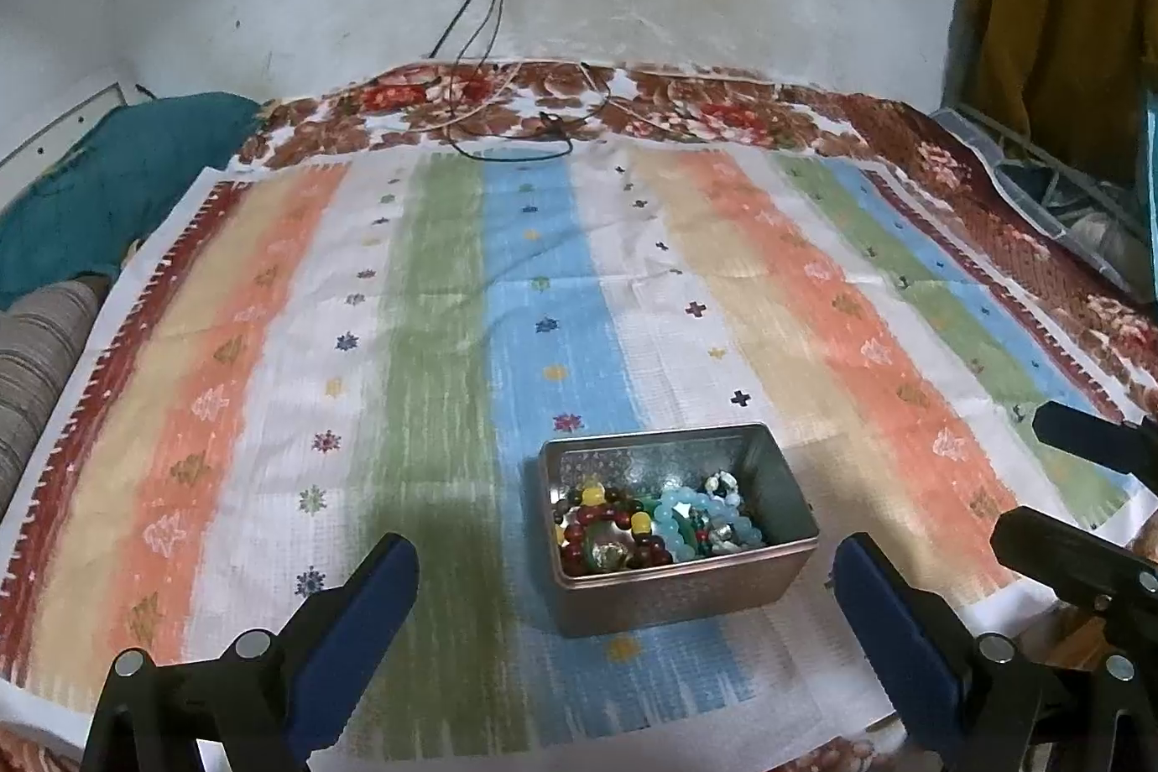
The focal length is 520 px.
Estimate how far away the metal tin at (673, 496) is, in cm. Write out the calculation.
Actual size ≈ 11.2 cm
Edge pixels: (663, 431), (692, 619)
Size in the image = √((692 − 663)² + (619 − 431)²) = 190 px
Distance from the camera = focal length × actual size ÷ size in the image = 520 × 11.2 ÷ 190 = 30.7 cm
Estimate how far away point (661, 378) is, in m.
0.427
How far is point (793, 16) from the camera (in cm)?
91.9
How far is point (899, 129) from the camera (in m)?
1.002
